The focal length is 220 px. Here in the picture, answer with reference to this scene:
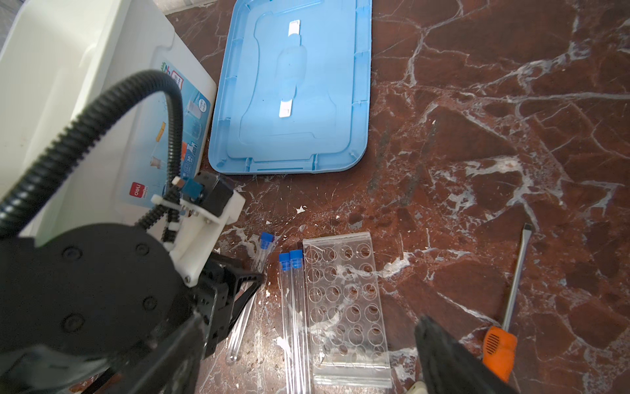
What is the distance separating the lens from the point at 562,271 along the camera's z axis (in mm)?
207

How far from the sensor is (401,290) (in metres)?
0.245

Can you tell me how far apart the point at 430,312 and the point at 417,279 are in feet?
0.106

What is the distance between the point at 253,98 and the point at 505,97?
1.098ft

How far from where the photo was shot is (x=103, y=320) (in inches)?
3.82

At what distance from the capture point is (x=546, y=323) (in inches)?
7.99

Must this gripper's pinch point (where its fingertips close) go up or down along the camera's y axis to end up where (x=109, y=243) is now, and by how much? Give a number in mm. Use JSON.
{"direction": "up", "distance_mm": 29}

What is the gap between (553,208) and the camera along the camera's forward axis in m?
0.219

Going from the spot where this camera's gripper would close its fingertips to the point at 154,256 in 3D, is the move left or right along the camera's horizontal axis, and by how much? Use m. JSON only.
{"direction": "left", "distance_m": 0.083}

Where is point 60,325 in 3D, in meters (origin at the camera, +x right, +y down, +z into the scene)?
(-0.097, 0.047, 0.087)

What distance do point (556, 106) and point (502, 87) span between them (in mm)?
53

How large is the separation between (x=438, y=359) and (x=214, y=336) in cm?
18.7

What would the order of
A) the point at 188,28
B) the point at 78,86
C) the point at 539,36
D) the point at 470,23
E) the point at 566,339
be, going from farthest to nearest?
the point at 188,28 → the point at 78,86 → the point at 470,23 → the point at 539,36 → the point at 566,339

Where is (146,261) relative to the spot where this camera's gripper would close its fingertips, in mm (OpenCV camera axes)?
(-85, -19, 25)

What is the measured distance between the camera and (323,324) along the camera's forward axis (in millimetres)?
261

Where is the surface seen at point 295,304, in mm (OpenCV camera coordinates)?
(-14, 123, 277)

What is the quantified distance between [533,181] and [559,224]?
0.145 ft

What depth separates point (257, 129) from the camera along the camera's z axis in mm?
347

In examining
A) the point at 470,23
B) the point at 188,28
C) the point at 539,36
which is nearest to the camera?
the point at 539,36

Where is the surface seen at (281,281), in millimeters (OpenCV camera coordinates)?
(-32, 101, 289)

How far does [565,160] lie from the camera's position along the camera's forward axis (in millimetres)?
224

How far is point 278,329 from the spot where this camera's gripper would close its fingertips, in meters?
0.212

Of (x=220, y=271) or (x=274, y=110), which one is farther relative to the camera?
(x=274, y=110)

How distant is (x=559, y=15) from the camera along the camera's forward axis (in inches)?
10.01

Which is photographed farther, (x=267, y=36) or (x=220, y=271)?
(x=267, y=36)

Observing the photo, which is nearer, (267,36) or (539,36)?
(539,36)

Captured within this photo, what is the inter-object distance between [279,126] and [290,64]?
0.101 m
